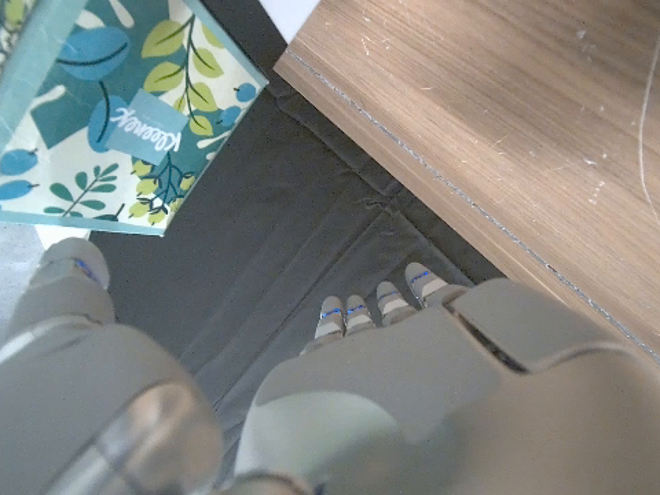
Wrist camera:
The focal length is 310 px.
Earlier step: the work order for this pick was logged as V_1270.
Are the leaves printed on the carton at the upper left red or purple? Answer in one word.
Neither
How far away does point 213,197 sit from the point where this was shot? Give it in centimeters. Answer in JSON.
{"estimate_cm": 87.4}
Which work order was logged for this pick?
The work order logged for this pick was V_1270.
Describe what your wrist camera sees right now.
Your grey robotic fingers reach up from the bottom of the view over a dark, creased surface. A Kleenex box with a leafy print is at the upper left, and a wood-grain surface with some scratches and specks fills the upper right.
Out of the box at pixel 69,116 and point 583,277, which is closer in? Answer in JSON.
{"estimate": "box at pixel 69,116"}
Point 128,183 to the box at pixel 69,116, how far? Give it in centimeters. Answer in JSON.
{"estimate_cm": 5.0}
